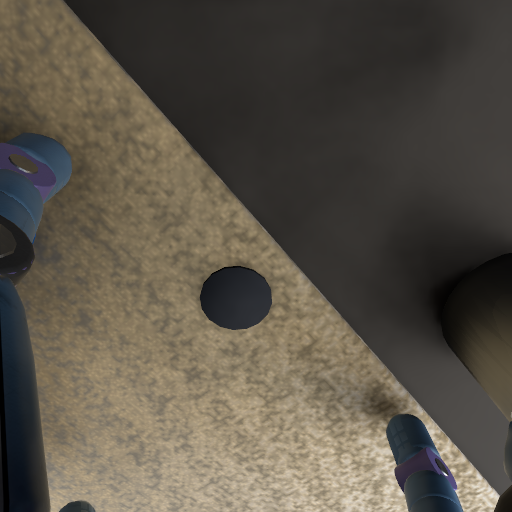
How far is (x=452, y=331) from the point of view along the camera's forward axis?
0.185 metres

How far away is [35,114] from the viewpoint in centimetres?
14.2

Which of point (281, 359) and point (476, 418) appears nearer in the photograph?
point (281, 359)

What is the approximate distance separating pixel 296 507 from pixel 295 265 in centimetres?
18.6

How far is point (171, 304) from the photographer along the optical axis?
0.179 metres

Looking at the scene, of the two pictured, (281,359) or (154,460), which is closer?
(281,359)

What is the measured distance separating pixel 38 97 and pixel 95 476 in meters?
0.225

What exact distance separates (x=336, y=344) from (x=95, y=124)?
0.155m

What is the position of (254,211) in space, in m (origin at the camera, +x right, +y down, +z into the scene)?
(-0.001, -0.021, 0.168)

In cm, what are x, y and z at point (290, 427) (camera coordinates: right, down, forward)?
(2.1, 10.4, 21.6)

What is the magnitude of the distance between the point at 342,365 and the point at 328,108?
13.3 cm

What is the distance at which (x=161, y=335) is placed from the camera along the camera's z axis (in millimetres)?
186

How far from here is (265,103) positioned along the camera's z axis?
0.149 metres

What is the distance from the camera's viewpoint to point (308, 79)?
14.6 cm

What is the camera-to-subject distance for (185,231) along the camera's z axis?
163mm

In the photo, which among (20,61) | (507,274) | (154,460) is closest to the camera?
(20,61)

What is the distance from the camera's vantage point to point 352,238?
175 millimetres

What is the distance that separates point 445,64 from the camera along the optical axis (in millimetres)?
145

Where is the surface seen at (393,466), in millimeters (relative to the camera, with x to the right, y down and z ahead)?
(90, 137, 232)

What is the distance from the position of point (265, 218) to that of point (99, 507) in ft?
0.760

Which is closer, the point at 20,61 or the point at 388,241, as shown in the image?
the point at 20,61

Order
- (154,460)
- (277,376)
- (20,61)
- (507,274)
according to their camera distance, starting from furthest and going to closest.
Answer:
(154,460) > (277,376) > (507,274) > (20,61)

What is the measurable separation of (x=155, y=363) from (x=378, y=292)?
126 mm
